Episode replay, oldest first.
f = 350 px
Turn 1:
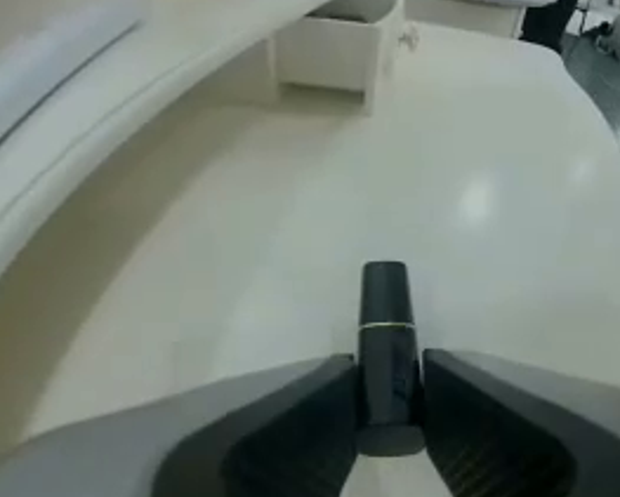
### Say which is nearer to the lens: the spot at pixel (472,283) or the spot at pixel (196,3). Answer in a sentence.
Checking the spot at pixel (472,283) against the spot at pixel (196,3), the one with less depth is the spot at pixel (472,283).

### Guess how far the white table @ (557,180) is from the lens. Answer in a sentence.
The z-distance from the camera to the white table @ (557,180) is 22.0cm.

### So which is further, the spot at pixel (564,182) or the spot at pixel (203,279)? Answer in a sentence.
Measured from the camera, the farther of the spot at pixel (564,182) and the spot at pixel (203,279) is the spot at pixel (564,182).

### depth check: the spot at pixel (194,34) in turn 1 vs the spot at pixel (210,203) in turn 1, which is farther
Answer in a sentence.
From the camera's viewpoint, the farther of the spot at pixel (194,34) in turn 1 and the spot at pixel (210,203) in turn 1 is the spot at pixel (210,203) in turn 1.

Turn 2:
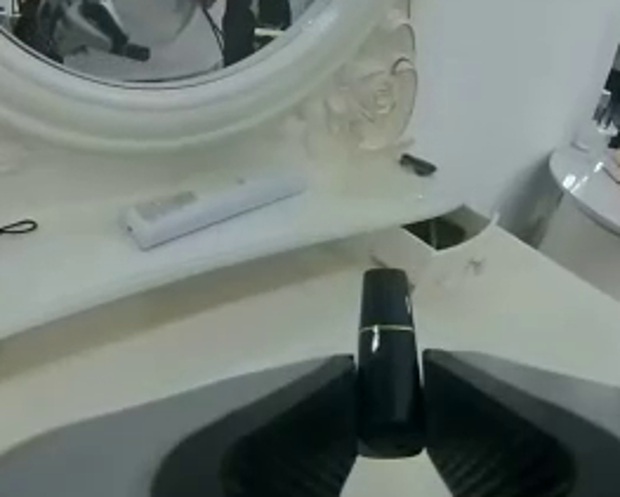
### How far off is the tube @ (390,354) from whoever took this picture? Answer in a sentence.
From the lens, the tube @ (390,354) is about 11.5cm away.

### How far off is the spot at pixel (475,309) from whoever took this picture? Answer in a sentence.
Judging by eye, the spot at pixel (475,309) is 39.8cm from the camera.

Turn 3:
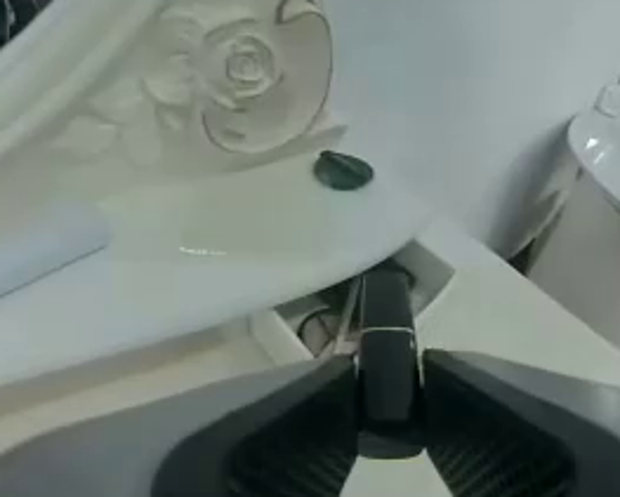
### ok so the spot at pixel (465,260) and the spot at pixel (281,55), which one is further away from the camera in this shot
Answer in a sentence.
Measured from the camera, the farther of the spot at pixel (465,260) and the spot at pixel (281,55) is the spot at pixel (465,260).

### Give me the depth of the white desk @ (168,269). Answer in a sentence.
From the lens, the white desk @ (168,269) is about 22.7cm away.

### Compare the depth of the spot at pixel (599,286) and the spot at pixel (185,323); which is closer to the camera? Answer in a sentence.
Depth-wise, of the spot at pixel (599,286) and the spot at pixel (185,323), the nearer is the spot at pixel (185,323).

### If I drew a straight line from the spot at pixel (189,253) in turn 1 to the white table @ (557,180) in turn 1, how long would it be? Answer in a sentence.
The distance of the spot at pixel (189,253) in turn 1 from the white table @ (557,180) in turn 1 is about 25.4cm.

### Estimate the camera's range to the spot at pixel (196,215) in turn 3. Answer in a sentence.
From where the picture was taken, the spot at pixel (196,215) in turn 3 is about 26.4cm away.

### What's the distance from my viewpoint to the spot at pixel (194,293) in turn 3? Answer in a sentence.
In camera coordinates, the spot at pixel (194,293) in turn 3 has a depth of 21.6cm.

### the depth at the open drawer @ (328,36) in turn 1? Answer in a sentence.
The z-distance from the camera to the open drawer @ (328,36) in turn 1 is 24.1cm.

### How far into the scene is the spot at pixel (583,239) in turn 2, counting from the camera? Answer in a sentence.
The image puts the spot at pixel (583,239) in turn 2 at a depth of 80.7cm.

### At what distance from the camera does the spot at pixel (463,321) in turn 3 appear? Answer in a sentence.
Relative to the camera, the spot at pixel (463,321) in turn 3 sits at a depth of 31.6cm.

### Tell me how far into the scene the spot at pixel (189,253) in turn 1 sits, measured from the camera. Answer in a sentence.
The spot at pixel (189,253) in turn 1 has a depth from the camera of 20.0cm.

